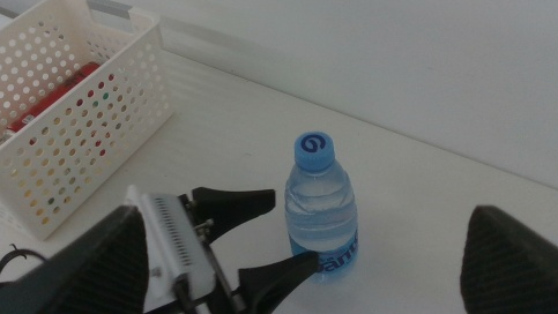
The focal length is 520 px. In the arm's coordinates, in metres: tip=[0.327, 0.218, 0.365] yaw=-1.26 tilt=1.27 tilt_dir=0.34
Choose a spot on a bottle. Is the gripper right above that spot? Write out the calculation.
Bottle: pixel (319, 194)
Going straight down, the gripper lands: below the image
Error right in the image ≈ 0.005 m
Error up in the image ≈ 0.214 m
Image right, in the arm's axes = (cos(yaw), sin(yaw)) = (cos(-1.26), sin(-1.26)) = (0.306, -0.952)
Image up, in the arm's axes = (-sin(yaw), cos(yaw)) = (0.952, 0.306)
Move = error right · image right + error up · image up = 0.005 · (0.306, -0.952) + 0.214 · (0.952, 0.306) = (0.205, 0.061) m
Target = tip + move = (0.327, 0.218) + (0.205, 0.061) = (0.532, 0.279) m
Distance to move = √(0.205² + 0.061²) = 0.214 m
Lined up (within 0.02 m)? 0.214 ≥ 0.02, so no
